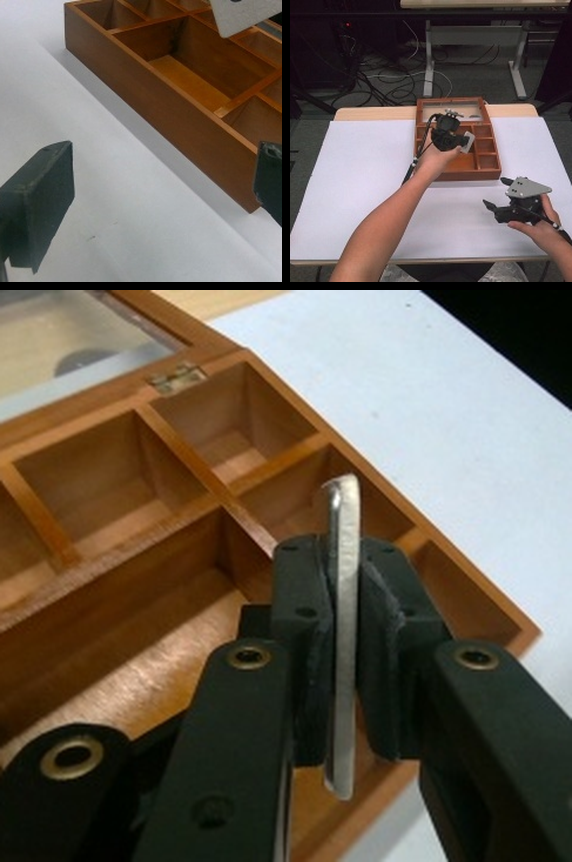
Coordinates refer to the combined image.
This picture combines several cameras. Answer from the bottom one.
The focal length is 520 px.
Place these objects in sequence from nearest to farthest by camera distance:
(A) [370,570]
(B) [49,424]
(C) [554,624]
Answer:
(A) [370,570] → (B) [49,424] → (C) [554,624]

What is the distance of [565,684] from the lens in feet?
0.84

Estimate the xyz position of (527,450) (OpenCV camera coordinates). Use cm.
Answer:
(15.9, -8.2, 33.5)

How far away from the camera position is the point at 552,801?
50mm

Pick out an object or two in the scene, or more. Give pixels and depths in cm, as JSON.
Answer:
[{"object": "thin metal strip", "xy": [342, 637], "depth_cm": 9.7}]

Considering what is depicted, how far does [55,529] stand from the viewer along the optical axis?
19.6 cm

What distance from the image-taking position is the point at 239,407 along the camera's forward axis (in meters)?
0.28

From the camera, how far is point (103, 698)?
215 millimetres

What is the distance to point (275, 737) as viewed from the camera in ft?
0.20

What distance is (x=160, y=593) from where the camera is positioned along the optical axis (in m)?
0.23

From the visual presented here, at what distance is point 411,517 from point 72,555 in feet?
0.45

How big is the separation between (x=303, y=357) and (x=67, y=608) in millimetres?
234

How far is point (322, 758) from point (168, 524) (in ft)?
0.44

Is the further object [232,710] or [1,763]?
[1,763]

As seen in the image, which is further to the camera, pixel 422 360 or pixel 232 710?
pixel 422 360

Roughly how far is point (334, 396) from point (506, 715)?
0.30m

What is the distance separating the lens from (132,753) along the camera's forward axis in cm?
6.3

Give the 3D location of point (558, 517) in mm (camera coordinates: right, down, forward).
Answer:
(167, -36, 311)
